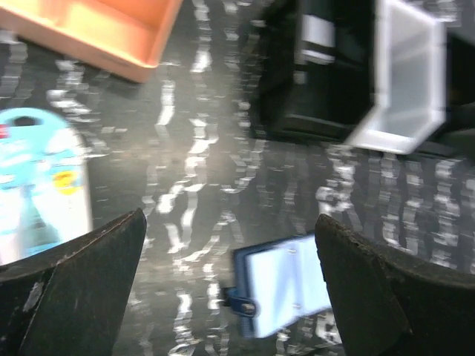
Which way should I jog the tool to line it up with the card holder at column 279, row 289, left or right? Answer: Right
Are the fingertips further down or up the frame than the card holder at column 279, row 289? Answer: Up
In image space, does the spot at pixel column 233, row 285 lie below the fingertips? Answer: Yes
